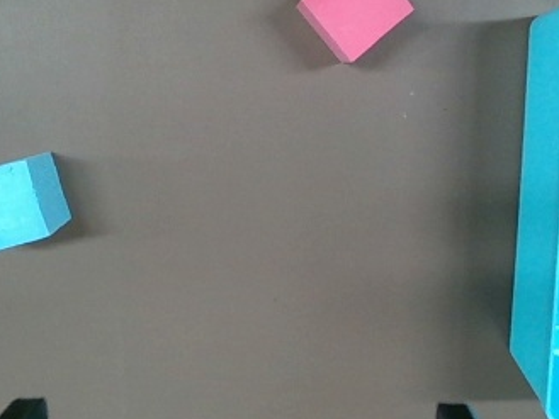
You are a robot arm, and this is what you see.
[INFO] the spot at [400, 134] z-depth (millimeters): 549
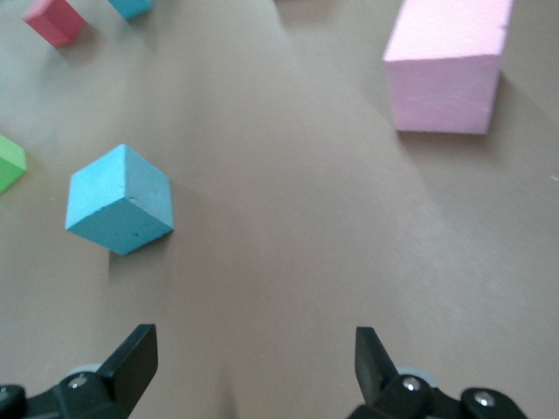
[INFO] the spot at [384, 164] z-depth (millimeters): 242
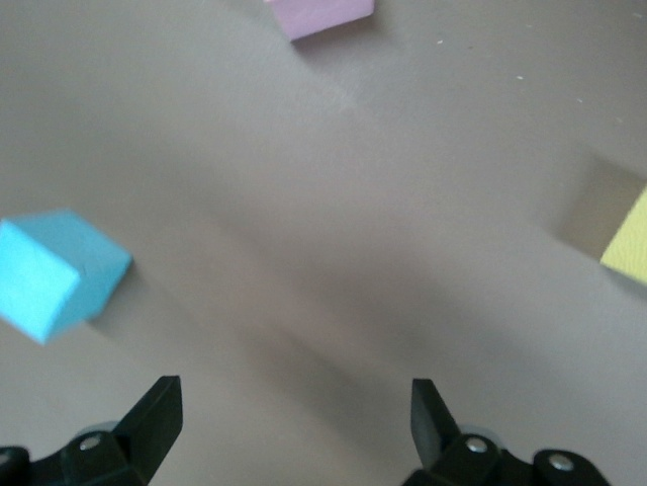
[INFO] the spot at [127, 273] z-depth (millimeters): 313
